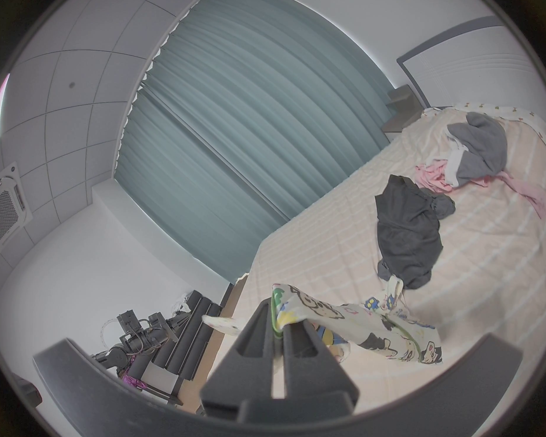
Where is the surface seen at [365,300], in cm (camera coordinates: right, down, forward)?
(28.9, 25.5, 39.3)

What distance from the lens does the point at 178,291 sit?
1947mm

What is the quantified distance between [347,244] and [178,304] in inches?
93.93

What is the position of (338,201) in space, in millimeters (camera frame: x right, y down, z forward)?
(444, -113, 978)

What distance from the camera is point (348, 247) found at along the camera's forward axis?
2.066 feet

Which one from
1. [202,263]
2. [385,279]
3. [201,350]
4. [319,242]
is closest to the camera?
[385,279]

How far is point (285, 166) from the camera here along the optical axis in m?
1.43

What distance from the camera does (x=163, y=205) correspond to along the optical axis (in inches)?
77.51

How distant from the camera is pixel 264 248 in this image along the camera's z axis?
146.0cm

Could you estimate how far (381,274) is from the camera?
1.317 feet

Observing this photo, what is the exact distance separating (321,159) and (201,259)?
2325 millimetres

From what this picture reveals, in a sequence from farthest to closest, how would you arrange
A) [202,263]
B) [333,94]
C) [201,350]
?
[202,263]
[201,350]
[333,94]

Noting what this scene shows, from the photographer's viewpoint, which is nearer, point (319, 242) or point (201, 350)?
point (319, 242)

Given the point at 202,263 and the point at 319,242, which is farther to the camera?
the point at 202,263

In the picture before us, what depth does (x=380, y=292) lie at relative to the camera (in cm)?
37.0

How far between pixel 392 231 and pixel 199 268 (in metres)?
2.64

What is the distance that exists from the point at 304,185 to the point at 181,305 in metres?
2.32

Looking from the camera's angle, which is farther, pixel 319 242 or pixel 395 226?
pixel 319 242

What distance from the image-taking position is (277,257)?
1.10 metres

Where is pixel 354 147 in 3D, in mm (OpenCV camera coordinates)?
(760, -664, 1235)

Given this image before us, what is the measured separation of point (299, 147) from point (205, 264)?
2.34m

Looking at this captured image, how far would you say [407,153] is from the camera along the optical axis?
647mm

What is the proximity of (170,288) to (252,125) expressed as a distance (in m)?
2.42
